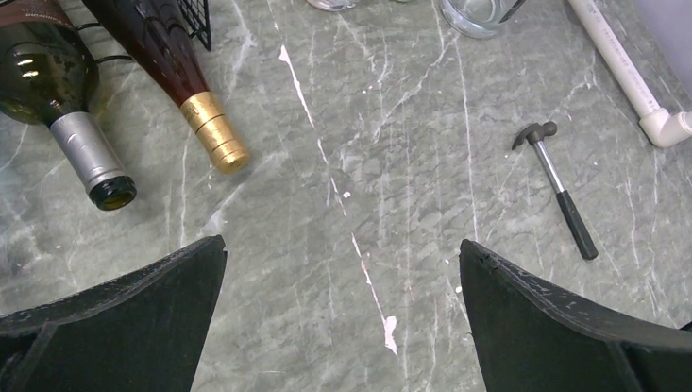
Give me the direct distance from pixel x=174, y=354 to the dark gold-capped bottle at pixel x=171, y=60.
11.1 in.
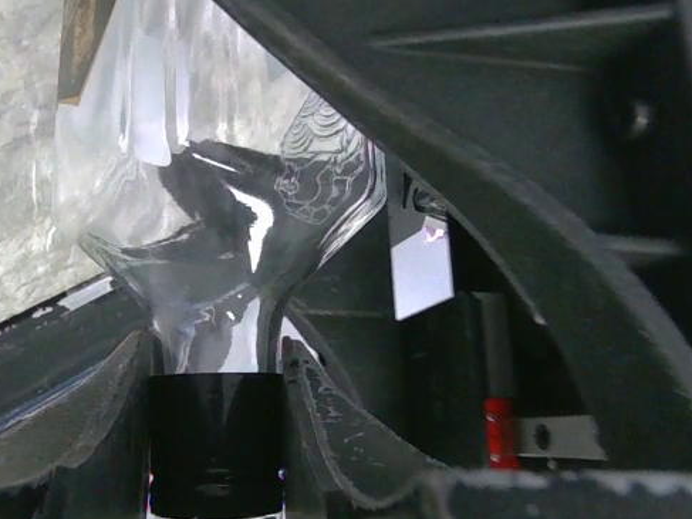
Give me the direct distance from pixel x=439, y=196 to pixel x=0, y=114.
8.2 in.
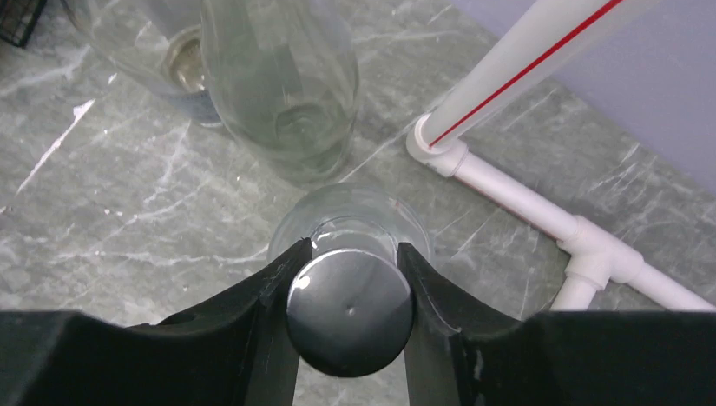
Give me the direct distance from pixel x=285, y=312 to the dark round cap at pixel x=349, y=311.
0.7 in.
